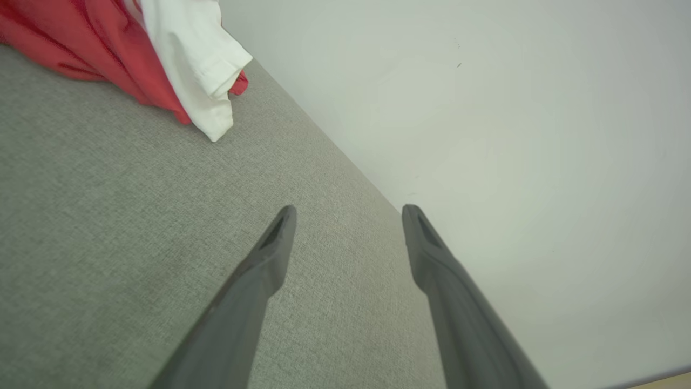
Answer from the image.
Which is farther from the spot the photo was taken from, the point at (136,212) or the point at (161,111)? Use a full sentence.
Of the two, the point at (136,212) and the point at (161,111), the farther is the point at (161,111).
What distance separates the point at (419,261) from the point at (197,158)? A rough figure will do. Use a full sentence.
The distance of the point at (419,261) from the point at (197,158) is about 0.20 metres.
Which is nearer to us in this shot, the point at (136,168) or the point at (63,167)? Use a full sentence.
Comparing the point at (136,168) and the point at (63,167), the smaller distance from the camera belongs to the point at (63,167).
